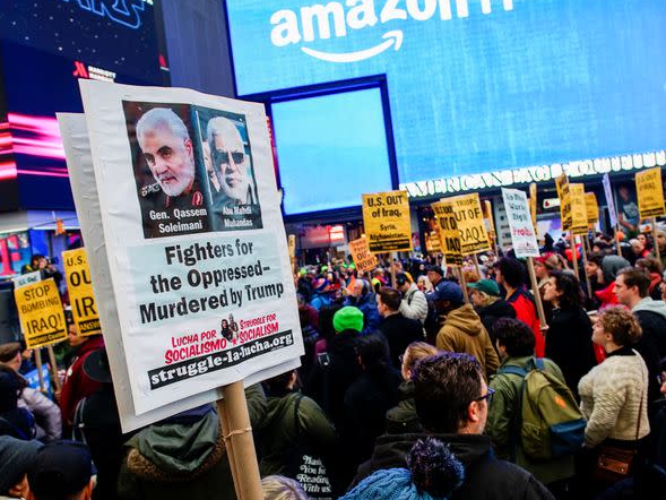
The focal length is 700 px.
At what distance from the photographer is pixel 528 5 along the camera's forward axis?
3052 centimetres

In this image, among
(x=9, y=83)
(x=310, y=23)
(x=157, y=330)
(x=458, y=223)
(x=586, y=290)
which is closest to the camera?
(x=157, y=330)

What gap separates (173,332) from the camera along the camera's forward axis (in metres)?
1.99

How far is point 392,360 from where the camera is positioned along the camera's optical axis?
7284 mm

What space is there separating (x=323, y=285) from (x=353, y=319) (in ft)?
35.8

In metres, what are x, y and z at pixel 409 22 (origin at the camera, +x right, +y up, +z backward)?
(3.39, 10.03, -31.13)

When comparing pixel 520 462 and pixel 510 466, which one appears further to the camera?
pixel 520 462

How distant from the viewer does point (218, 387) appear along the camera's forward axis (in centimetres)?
208

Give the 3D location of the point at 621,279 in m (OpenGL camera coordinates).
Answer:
(2.45, -0.26, -5.96)

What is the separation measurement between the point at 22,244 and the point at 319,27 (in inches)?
626

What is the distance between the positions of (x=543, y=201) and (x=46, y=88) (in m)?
20.8

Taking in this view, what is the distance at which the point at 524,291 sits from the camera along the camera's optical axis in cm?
795

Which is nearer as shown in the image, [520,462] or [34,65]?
[520,462]

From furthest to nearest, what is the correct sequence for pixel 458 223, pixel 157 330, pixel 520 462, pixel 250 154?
1. pixel 458 223
2. pixel 520 462
3. pixel 250 154
4. pixel 157 330

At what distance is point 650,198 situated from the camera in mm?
12122

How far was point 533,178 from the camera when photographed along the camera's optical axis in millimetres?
29956

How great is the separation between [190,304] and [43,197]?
25.1 metres

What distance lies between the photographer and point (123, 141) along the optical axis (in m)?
1.94

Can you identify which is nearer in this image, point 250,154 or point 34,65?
point 250,154

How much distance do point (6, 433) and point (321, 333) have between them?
3999mm

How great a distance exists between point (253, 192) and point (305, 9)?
31.3 metres

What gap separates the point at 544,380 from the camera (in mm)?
4213

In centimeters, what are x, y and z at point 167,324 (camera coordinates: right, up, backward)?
(-47, -21, -198)
